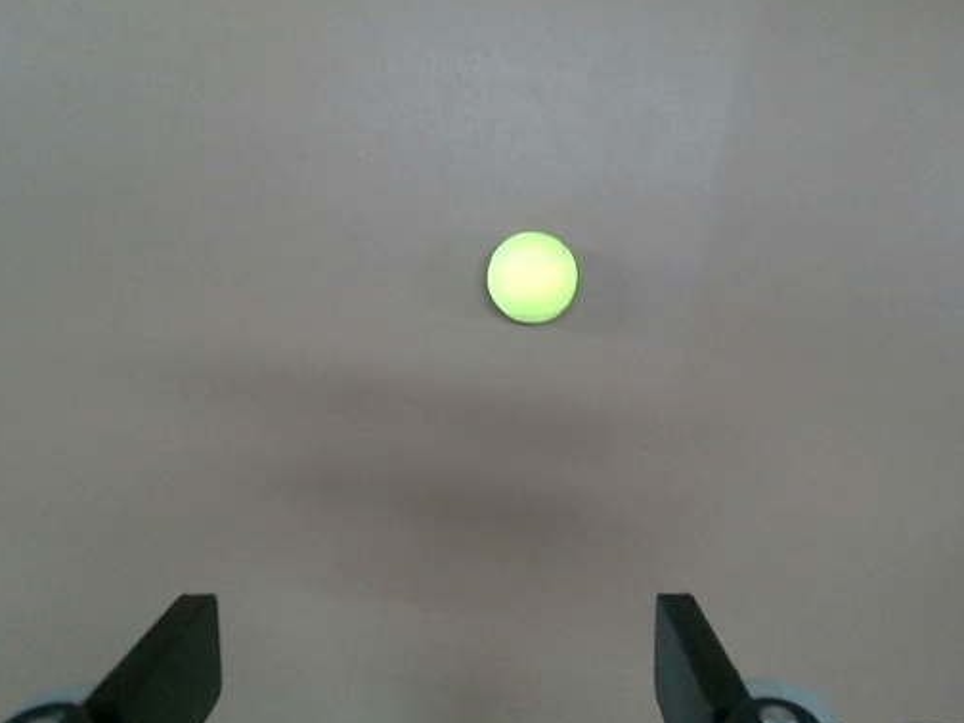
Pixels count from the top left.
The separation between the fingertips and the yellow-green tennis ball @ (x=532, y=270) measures 379 mm.
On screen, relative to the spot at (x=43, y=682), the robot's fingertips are higher.
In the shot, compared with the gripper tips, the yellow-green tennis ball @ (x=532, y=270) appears higher.
